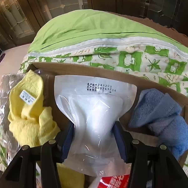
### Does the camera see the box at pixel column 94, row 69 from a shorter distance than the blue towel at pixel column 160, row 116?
No

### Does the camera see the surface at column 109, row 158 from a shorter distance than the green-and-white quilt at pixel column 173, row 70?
Yes

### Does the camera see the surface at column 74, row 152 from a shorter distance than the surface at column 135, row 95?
Yes

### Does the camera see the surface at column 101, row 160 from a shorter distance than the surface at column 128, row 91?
Yes

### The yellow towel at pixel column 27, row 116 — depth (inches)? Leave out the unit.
3.8

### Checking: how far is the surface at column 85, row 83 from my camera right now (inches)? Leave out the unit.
4.5

